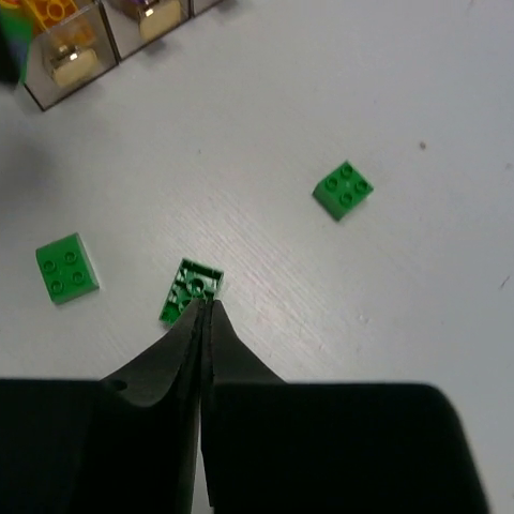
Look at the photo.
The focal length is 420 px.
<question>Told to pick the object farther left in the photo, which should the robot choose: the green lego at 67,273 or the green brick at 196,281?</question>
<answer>the green lego</answer>
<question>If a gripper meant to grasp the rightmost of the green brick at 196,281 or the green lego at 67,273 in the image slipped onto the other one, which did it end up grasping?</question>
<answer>the green lego</answer>
